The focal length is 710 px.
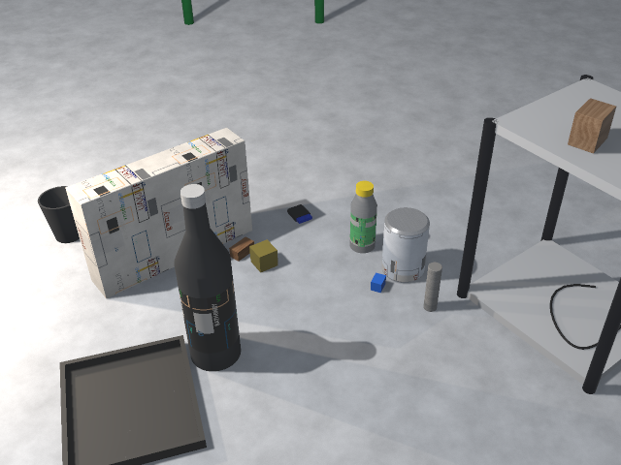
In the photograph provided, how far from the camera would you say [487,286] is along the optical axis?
3.832 feet

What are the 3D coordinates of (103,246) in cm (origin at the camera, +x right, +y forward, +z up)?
(-32.4, 112.3, -2.2)

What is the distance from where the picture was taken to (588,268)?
3.929 ft

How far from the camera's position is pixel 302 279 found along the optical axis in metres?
1.210

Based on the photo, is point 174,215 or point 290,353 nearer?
point 290,353

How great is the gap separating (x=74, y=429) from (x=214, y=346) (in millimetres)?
217

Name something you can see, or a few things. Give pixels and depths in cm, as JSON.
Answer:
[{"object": "plug", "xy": [299, 213], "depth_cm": 133.7}, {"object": "block", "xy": [591, 125], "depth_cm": 88.2}, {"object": "cylinder", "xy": [433, 287], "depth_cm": 110.9}, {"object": "bottle", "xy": [363, 218], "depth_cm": 121.2}]

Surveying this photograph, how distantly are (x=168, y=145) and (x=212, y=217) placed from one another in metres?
0.381

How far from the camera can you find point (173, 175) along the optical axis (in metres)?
1.138

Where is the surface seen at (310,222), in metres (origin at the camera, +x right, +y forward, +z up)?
(0.001, 1.333, 0.019)

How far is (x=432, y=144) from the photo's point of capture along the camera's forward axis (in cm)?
154.3

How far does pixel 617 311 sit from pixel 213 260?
1.740ft

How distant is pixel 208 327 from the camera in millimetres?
997

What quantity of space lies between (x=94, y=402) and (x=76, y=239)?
0.385 meters

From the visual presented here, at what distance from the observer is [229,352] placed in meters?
1.044

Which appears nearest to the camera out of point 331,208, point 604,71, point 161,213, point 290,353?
point 290,353

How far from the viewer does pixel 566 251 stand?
123.4cm

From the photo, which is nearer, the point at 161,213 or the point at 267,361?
the point at 267,361
